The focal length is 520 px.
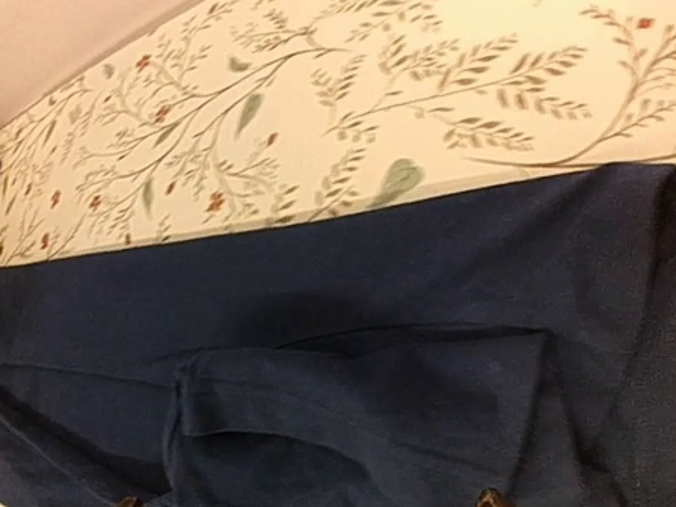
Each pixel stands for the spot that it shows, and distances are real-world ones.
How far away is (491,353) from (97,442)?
266 millimetres

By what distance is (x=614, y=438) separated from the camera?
6.52 inches

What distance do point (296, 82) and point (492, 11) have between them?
0.399 ft

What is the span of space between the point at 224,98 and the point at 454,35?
15.7 centimetres

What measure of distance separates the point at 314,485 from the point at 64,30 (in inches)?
17.95

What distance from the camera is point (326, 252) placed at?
24.5cm

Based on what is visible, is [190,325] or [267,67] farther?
[267,67]

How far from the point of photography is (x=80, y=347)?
1.093 ft

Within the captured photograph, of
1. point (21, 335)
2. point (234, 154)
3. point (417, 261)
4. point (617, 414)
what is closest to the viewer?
point (617, 414)

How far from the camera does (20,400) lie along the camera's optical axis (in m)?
0.370

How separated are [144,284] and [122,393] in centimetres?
7.2

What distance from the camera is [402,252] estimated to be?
0.225 metres

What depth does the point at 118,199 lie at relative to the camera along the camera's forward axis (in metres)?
0.360

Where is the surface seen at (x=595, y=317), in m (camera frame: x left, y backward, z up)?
(-0.095, -0.174, -0.023)

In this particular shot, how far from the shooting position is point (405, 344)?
20.9cm

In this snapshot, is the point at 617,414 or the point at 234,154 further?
the point at 234,154

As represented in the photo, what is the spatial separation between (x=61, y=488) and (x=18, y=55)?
42.6 cm

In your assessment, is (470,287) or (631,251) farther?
(470,287)

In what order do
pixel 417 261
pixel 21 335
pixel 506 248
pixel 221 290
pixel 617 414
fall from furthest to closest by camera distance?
pixel 21 335, pixel 221 290, pixel 417 261, pixel 506 248, pixel 617 414

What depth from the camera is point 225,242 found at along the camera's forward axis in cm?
28.1

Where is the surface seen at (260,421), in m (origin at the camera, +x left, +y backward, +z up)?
(0.033, -0.213, -0.073)

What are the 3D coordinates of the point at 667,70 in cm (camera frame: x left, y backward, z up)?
(-14.9, -18.9, 8.1)

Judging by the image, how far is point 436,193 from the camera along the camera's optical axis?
23.4cm
